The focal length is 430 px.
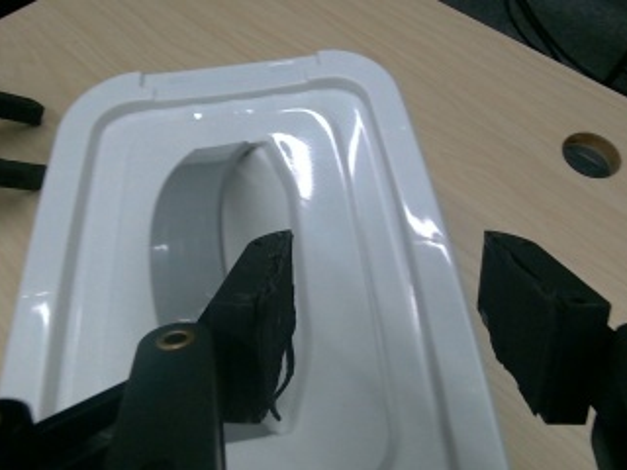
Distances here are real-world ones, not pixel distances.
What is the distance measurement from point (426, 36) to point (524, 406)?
0.35 m

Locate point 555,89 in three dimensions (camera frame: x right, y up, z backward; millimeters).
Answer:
(228, 138, -382)

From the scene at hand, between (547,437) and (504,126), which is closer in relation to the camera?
(547,437)

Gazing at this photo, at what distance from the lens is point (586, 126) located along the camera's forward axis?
359mm

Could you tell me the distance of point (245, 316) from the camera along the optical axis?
7.2 centimetres

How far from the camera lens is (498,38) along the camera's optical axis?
418 mm

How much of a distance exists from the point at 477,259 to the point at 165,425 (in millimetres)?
291

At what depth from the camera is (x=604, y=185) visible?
329 millimetres

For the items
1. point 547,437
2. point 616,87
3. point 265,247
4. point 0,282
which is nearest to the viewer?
point 265,247

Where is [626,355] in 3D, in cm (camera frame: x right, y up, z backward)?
(4.8, -1.8, -6.1)

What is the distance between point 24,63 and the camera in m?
0.44

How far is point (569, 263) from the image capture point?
0.985 ft

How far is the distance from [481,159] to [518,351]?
30.1cm

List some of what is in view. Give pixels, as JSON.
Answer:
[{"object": "handle", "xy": [185, 230]}]

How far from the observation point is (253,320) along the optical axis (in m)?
0.07

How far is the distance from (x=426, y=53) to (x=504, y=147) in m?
0.13

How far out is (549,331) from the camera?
7.0 cm

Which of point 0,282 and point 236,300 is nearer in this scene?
point 236,300
